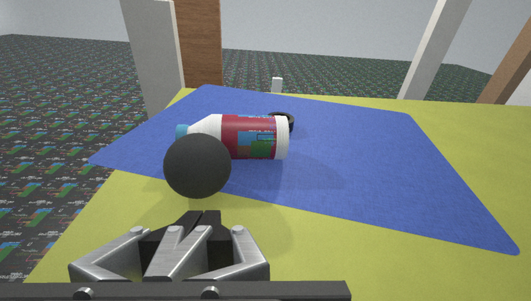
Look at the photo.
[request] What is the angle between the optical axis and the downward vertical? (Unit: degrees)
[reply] 56
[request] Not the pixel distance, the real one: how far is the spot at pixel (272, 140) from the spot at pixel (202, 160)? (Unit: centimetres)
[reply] 10
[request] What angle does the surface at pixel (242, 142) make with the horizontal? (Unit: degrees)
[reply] 72
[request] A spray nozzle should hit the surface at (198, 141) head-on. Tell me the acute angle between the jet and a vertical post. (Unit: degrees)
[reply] 11
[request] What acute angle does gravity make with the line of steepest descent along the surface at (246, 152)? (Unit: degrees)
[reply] 9
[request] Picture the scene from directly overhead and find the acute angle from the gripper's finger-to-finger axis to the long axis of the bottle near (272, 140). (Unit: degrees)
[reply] 5
